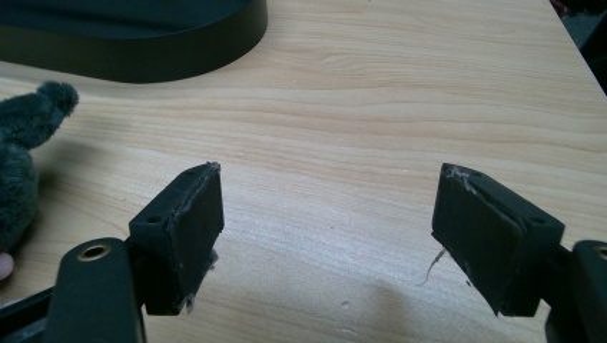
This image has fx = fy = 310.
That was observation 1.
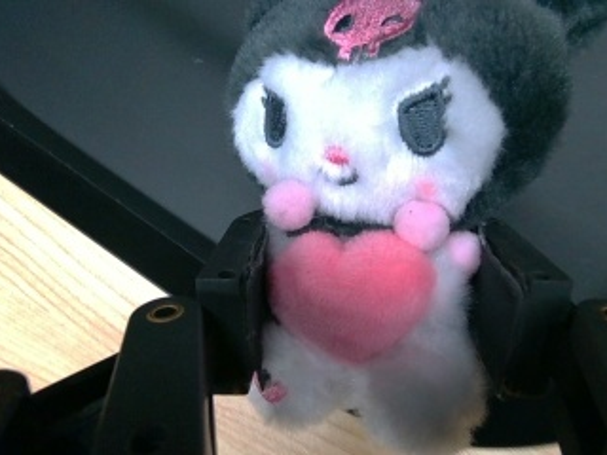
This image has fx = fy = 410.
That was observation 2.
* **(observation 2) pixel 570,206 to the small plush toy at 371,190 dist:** 84 mm.
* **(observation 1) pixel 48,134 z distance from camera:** 128 mm.
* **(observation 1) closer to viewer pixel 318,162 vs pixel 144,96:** Pixel 318,162.
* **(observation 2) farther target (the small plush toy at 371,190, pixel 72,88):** Pixel 72,88.
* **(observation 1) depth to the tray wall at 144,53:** 179 mm.
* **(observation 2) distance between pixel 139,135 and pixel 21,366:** 99 mm.
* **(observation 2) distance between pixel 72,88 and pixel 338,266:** 131 mm.
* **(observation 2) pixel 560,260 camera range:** 119 mm.
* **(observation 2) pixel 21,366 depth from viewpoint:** 162 mm.
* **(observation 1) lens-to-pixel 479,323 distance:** 111 mm.
